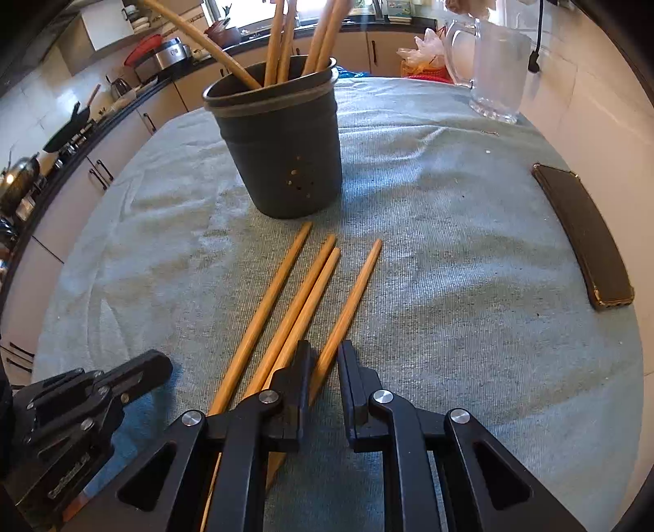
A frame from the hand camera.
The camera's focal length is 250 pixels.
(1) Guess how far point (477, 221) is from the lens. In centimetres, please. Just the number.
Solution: 15.4
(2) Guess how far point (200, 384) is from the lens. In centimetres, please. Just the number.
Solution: 12.9
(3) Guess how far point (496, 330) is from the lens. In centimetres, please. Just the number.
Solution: 11.7
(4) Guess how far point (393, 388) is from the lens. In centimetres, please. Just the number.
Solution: 11.4
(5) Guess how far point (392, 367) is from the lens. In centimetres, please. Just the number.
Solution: 12.0
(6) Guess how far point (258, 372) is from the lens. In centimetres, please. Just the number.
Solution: 12.6
